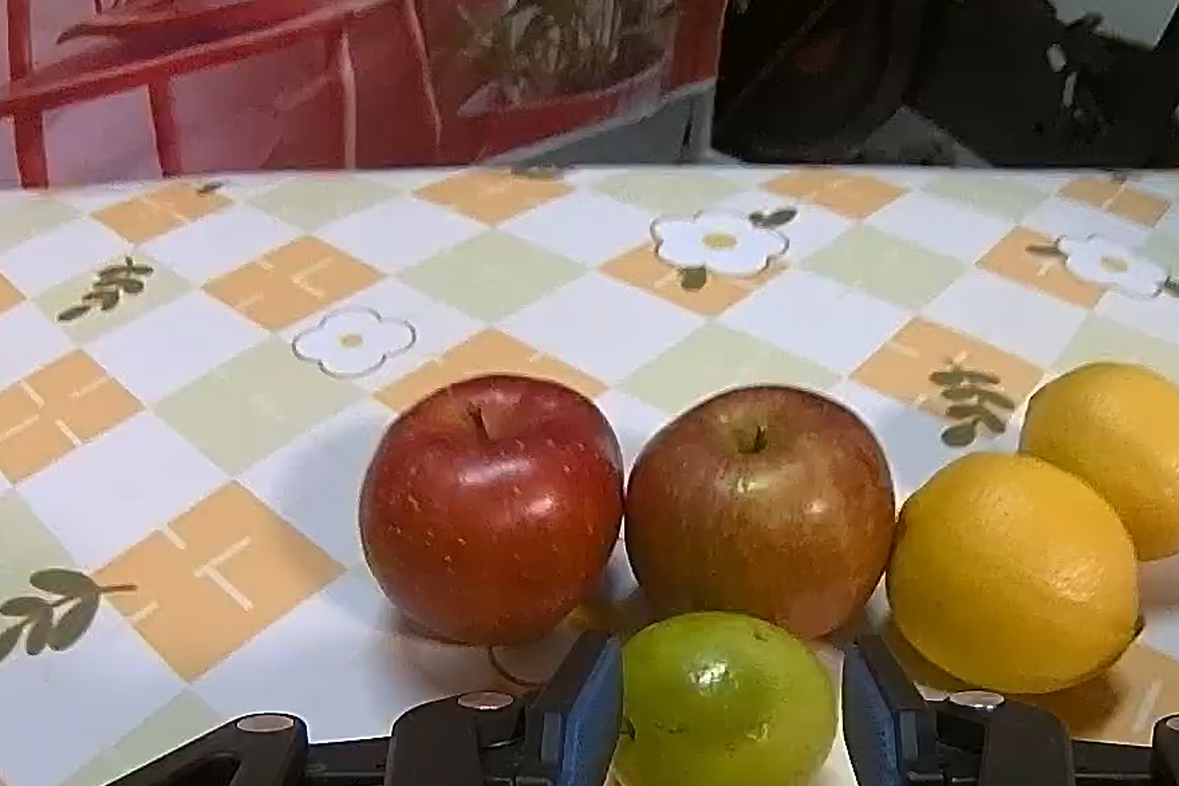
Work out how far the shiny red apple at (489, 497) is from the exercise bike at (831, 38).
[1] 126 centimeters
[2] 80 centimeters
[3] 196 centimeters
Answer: [1]
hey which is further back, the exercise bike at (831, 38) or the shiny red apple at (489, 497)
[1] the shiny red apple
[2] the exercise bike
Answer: [2]
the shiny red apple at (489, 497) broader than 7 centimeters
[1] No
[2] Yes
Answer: [1]
